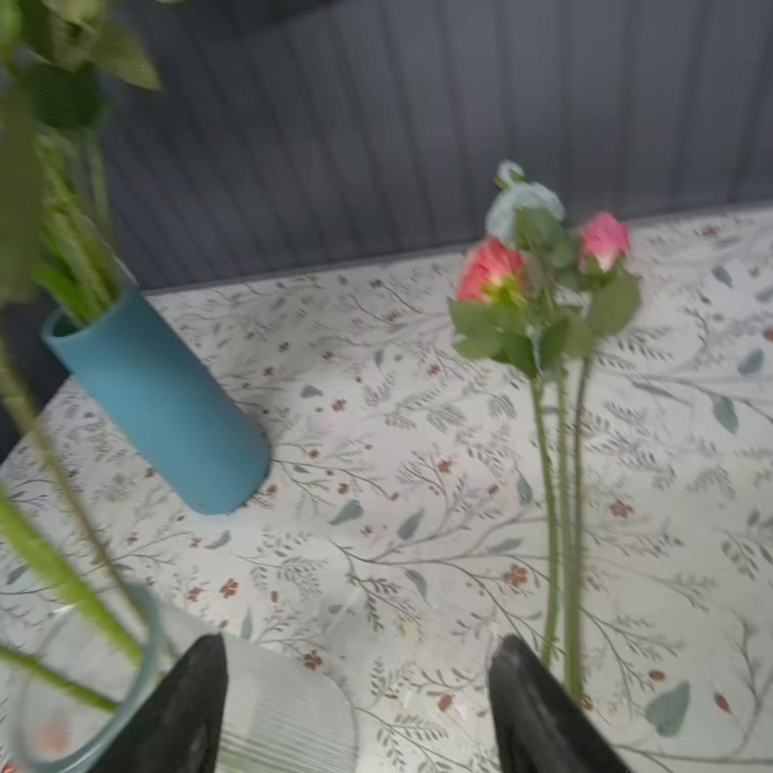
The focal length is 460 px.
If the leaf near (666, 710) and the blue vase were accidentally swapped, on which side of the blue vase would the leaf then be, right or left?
Left
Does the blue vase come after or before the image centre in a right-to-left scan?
After
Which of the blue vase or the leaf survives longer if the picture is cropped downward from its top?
The leaf
